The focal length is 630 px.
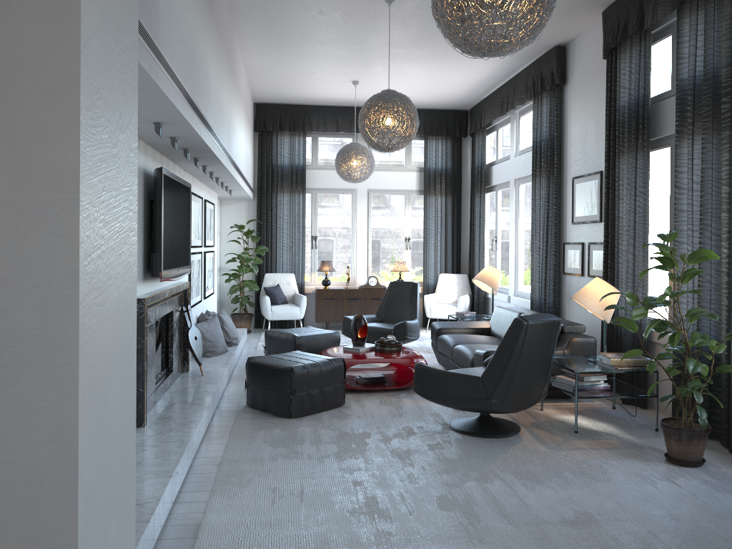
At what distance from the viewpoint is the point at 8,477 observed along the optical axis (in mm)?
781

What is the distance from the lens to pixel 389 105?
507 centimetres

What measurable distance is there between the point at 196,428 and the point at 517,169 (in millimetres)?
5424

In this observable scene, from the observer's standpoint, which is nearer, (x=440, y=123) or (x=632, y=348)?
(x=632, y=348)

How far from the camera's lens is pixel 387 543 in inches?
103

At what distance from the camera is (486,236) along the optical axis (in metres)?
9.27

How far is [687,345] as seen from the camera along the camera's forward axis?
365 cm

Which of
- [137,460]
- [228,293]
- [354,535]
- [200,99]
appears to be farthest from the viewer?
[228,293]

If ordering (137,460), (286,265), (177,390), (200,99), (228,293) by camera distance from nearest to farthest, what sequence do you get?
(137,460) → (200,99) → (177,390) → (228,293) → (286,265)

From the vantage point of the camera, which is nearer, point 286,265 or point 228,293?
point 228,293

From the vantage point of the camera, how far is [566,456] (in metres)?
3.74

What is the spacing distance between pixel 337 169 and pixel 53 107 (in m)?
7.21

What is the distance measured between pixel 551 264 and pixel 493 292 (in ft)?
2.68

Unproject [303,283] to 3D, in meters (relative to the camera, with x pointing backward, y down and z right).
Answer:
(-9.32, 0.51, -0.92)

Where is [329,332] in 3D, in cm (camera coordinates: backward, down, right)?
(-633, 84, -37)

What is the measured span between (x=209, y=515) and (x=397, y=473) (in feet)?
3.42

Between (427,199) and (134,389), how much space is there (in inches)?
340

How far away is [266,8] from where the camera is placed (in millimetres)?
5559

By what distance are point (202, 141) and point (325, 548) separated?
8.30 ft

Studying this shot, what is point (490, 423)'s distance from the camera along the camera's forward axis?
4.22 m

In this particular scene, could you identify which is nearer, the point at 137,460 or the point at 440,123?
the point at 137,460

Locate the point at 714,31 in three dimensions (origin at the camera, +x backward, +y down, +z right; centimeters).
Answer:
(-409, -141, 225)

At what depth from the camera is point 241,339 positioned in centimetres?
731
